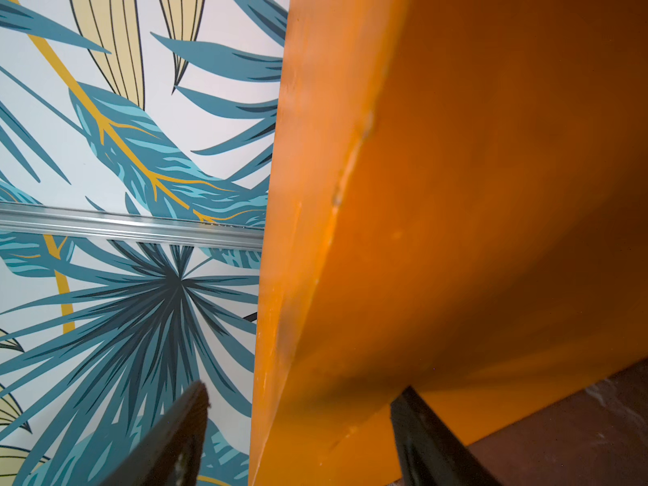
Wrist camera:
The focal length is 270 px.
> How much extra distance from the camera does pixel (87,433) have compared with pixel (87,80), in mm?
roughly 70 millimetres
> How much extra distance from the camera does pixel (186,289) have compared with pixel (235,148), in mm?
roughly 106 millimetres
> depth of pixel (20,178)
Report lengths in mm.
roughly 370 millimetres
> the camera and pixel (218,318) more than 240 millimetres apart?
yes
> Has pixel (133,353) got more than 280 millimetres of space between it and the camera?
yes
